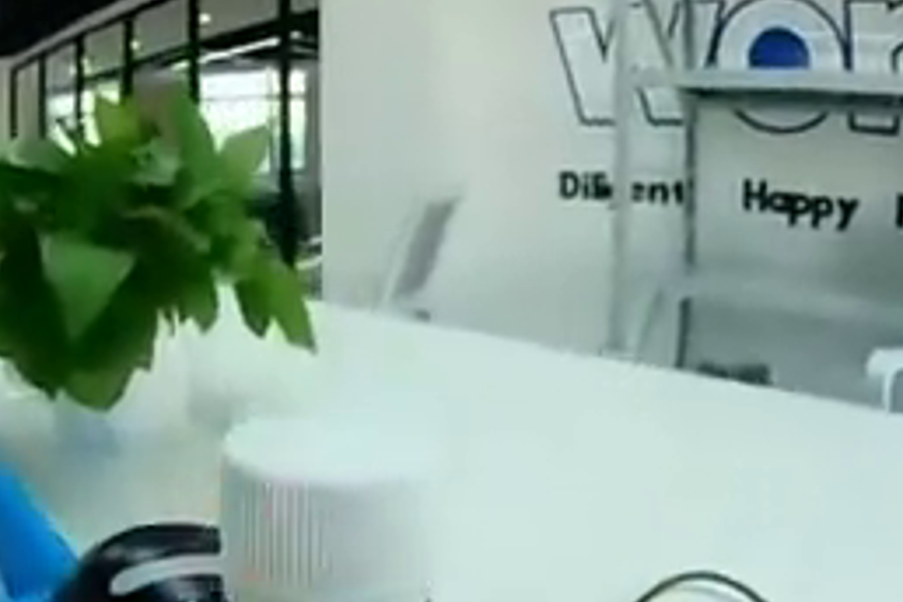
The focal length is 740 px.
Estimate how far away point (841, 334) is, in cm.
189.7
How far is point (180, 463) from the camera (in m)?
0.61
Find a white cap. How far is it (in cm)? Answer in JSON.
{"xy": [327, 495], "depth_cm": 8.0}
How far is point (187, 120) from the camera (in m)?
0.61
